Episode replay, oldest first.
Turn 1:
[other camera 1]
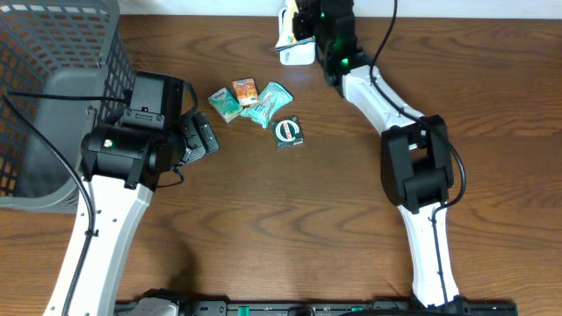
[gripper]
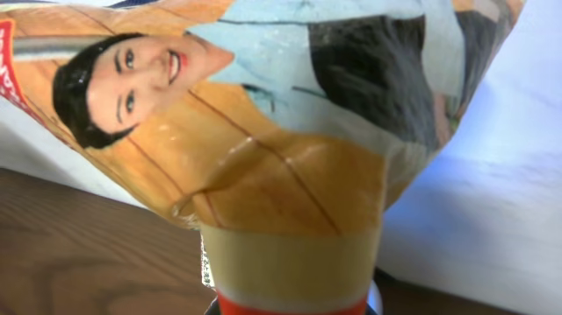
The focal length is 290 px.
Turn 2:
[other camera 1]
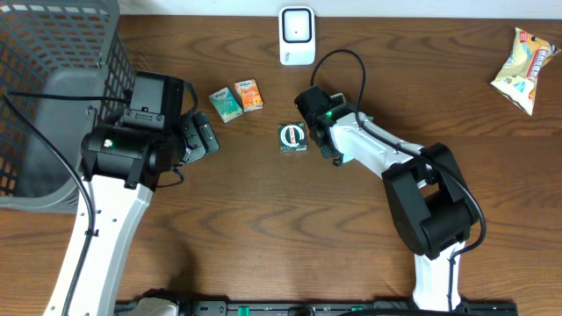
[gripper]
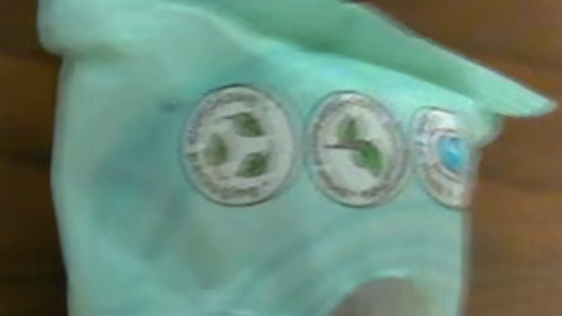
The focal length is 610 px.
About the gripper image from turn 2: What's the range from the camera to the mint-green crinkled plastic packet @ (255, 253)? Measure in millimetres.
90
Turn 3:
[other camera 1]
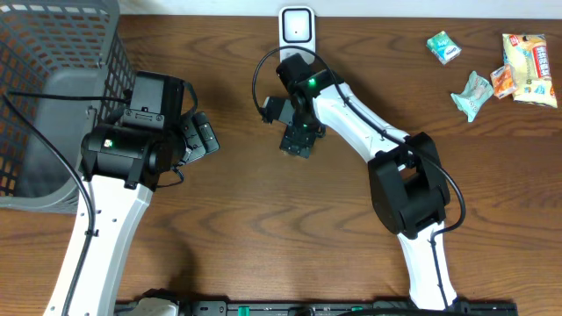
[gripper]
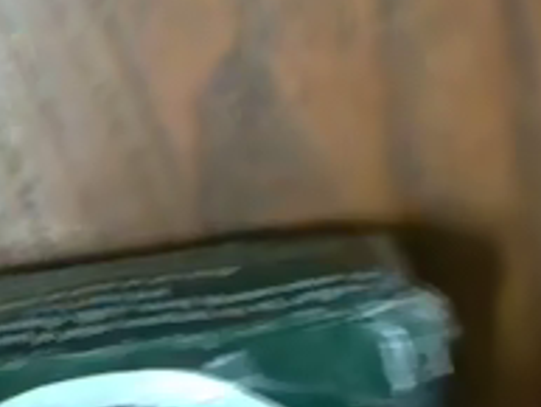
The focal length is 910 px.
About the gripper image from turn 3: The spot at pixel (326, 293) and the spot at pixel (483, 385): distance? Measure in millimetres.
39
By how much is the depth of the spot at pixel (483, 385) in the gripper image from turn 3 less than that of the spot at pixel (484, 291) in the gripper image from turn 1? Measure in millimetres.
116
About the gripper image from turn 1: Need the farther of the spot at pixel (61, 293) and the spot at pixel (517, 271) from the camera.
spot at pixel (61, 293)
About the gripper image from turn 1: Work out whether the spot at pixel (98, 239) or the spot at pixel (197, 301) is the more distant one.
spot at pixel (98, 239)
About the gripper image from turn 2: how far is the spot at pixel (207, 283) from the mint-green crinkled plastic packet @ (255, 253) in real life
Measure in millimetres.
8
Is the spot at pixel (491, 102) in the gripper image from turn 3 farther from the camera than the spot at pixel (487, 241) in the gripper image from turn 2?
No.
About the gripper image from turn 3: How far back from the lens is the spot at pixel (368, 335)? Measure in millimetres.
85
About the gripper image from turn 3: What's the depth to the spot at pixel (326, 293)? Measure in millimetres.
87
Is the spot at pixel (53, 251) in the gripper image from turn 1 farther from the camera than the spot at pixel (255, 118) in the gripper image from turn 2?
Yes.
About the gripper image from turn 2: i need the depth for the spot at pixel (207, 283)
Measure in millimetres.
88
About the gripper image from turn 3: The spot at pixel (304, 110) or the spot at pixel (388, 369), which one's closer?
spot at pixel (388, 369)
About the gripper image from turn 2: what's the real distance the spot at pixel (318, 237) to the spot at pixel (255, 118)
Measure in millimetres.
21
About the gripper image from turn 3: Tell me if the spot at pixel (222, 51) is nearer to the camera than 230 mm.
Yes.
